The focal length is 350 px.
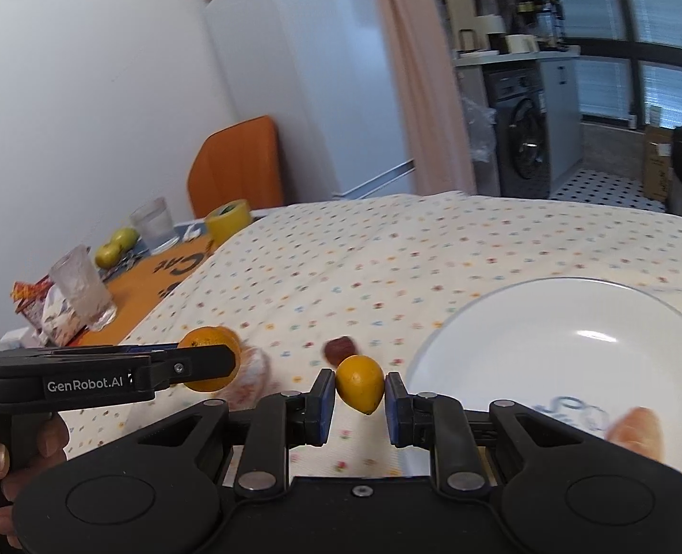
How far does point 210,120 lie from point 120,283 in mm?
893

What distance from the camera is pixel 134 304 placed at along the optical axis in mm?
508

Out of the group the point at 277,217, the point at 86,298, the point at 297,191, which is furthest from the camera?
the point at 297,191

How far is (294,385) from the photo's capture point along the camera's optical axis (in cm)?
27.0

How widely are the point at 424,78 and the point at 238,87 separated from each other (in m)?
0.68

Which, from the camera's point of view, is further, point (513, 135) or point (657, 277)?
point (513, 135)

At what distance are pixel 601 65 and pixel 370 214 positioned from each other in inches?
100.11

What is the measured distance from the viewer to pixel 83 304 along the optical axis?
1.461 ft

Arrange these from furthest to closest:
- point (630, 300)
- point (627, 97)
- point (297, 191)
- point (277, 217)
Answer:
1. point (627, 97)
2. point (297, 191)
3. point (277, 217)
4. point (630, 300)

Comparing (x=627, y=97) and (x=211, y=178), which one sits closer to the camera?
(x=211, y=178)

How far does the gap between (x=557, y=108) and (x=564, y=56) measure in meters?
0.41

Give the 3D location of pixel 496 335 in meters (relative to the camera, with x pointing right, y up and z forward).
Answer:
(0.105, -0.039, 0.222)

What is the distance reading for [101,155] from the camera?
103.8cm

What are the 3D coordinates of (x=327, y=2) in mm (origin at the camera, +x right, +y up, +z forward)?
(-55, 821, 826)

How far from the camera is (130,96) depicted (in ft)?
3.40

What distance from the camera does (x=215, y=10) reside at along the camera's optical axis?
0.98 metres

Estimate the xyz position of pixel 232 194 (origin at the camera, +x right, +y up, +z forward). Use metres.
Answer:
(-0.396, 0.303, 1.230)

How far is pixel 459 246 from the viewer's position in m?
0.36

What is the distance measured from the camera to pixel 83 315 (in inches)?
17.90

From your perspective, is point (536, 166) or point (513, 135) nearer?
point (513, 135)

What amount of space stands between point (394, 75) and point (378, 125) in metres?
0.19

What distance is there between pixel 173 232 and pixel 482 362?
67.5cm

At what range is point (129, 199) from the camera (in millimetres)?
1152
